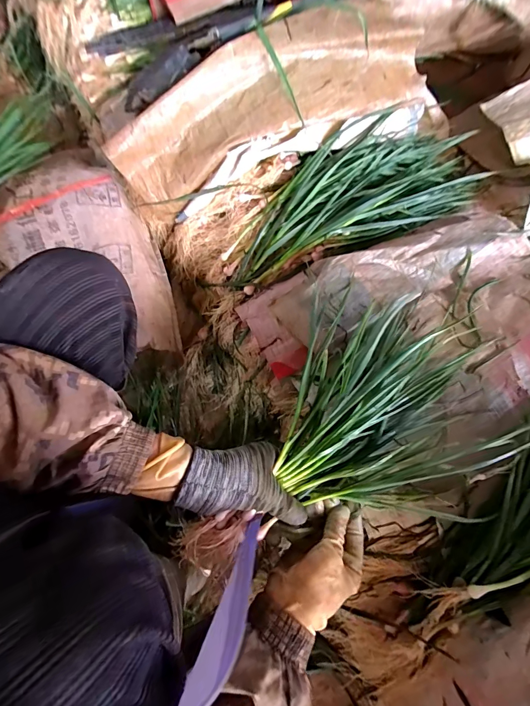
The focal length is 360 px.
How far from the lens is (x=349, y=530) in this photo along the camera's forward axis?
380 millimetres

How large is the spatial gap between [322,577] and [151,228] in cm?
64.3

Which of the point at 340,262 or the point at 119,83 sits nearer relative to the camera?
the point at 340,262

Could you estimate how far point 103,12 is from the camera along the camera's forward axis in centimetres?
68.3

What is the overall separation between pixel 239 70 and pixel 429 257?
0.42 metres

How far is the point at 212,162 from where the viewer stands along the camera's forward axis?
1.947ft

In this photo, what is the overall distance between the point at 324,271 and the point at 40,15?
733 millimetres

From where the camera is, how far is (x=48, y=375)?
0.948 ft

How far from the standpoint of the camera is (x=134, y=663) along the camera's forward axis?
15.7cm

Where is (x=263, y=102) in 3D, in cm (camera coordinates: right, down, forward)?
(-0.3, -40.8, 58.0)

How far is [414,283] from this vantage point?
574mm

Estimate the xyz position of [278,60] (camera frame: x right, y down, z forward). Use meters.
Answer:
(0.021, -0.457, 0.556)

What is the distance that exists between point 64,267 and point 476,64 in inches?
46.49

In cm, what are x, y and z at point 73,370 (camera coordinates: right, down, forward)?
(-16.2, 1.5, 30.2)

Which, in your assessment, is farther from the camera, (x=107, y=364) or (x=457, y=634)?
(x=457, y=634)

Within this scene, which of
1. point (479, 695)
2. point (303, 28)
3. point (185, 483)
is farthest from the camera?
point (303, 28)

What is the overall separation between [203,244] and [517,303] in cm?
54.4

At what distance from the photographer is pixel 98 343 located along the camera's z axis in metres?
0.33

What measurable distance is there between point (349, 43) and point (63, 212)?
538 millimetres

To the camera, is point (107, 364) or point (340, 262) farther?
point (340, 262)

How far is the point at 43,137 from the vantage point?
0.68 metres

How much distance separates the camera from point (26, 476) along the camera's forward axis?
27.3 centimetres

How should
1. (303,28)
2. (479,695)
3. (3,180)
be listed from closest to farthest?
(479,695) → (303,28) → (3,180)
